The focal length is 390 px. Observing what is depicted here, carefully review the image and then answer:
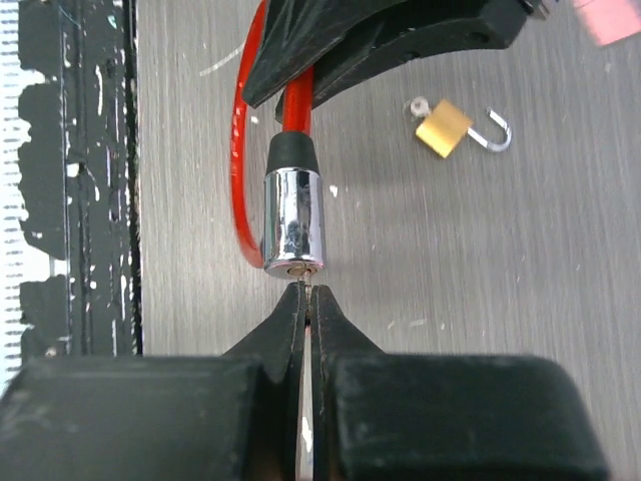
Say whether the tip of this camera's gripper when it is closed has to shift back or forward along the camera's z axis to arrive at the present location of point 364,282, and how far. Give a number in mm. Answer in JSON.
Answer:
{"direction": "forward", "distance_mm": 236}

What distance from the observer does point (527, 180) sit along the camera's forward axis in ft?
1.31

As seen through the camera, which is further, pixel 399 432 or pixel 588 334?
pixel 588 334

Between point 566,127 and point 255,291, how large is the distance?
0.36m

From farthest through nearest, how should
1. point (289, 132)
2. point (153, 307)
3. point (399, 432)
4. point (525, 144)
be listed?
point (525, 144)
point (153, 307)
point (289, 132)
point (399, 432)

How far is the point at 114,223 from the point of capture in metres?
0.38

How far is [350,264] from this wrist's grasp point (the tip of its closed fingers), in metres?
0.24

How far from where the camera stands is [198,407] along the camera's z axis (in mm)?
32

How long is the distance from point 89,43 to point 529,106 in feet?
1.49

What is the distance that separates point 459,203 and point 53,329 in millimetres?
410

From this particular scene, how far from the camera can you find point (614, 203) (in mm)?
400

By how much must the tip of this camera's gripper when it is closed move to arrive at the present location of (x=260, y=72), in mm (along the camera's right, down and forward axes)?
(-24, -102, 42)

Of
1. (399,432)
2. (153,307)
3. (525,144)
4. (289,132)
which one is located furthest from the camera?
(525,144)

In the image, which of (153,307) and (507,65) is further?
(507,65)

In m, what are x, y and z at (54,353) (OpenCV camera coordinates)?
(-0.243, 0.101, 0.363)

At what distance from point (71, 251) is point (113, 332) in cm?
8.8

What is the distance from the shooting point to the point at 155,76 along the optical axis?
39.3 centimetres

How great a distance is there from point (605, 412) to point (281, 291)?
0.34m

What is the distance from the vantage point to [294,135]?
16.4 cm

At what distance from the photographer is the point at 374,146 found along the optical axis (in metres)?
0.40

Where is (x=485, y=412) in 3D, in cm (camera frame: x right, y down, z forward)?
(1.4, 1.3, 3.1)

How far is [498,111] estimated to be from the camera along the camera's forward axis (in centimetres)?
40.3

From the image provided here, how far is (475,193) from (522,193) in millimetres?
49

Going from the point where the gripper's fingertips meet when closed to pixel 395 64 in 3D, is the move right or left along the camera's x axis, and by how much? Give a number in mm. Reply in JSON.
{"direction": "right", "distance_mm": 38}

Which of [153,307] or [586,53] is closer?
[153,307]

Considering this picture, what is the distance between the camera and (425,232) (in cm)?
39.1

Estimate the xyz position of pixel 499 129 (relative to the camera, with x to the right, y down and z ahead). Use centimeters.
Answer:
(18.9, -11.8, 40.2)
